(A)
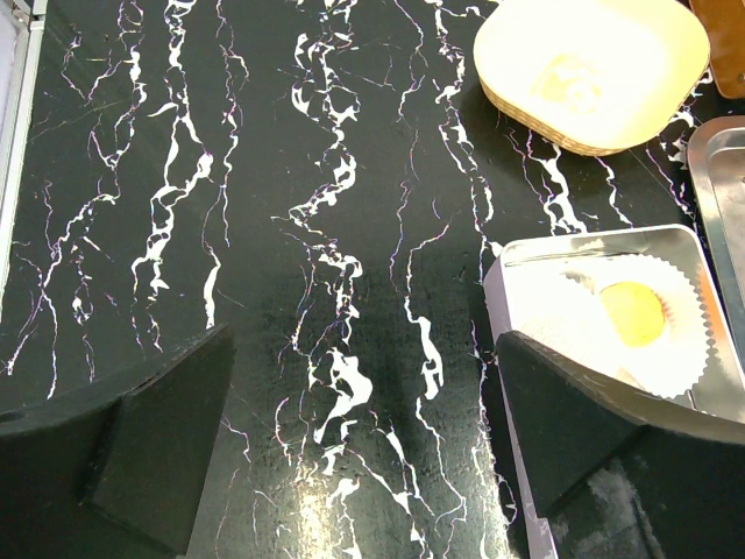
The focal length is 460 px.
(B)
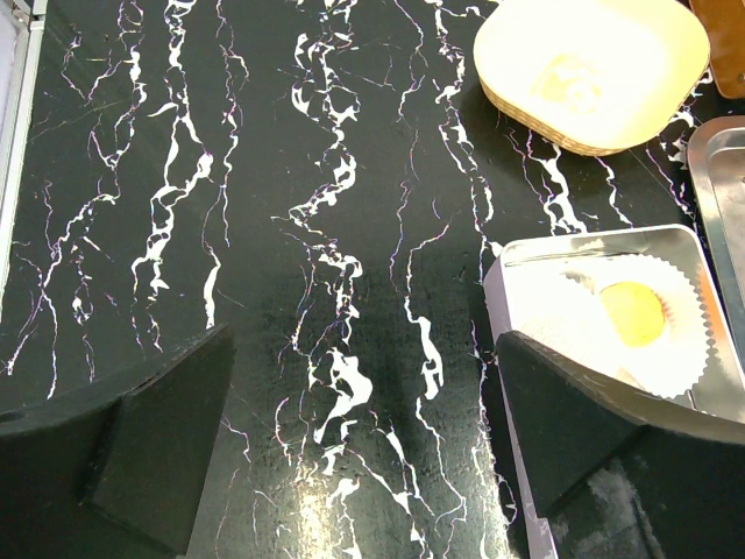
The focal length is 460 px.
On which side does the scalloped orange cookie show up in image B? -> Right
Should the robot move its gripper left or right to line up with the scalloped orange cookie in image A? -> Right
